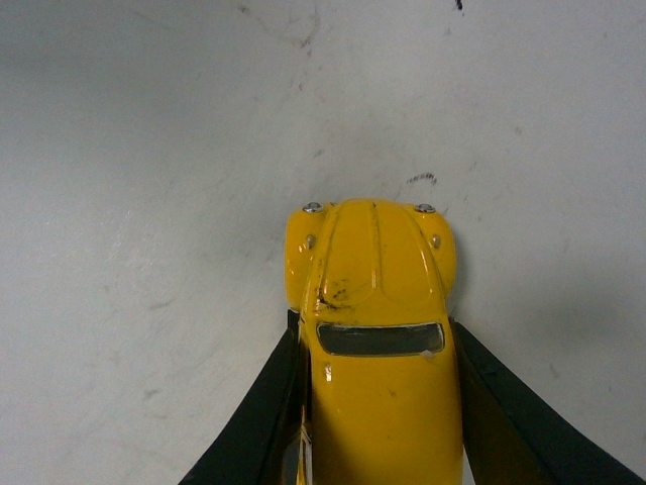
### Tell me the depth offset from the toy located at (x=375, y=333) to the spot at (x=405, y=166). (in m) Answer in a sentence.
Relative to the camera, the spot at (x=405, y=166) is deeper than the toy located at (x=375, y=333) by 0.039 m.

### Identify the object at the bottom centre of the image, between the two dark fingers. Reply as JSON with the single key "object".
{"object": "toy car"}

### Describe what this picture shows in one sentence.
A yellow toy car is held between two black gripper fingers above a scuffed, pale grey surface.

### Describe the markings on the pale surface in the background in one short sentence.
It has scattered dark scuffs, smudges and small specks.

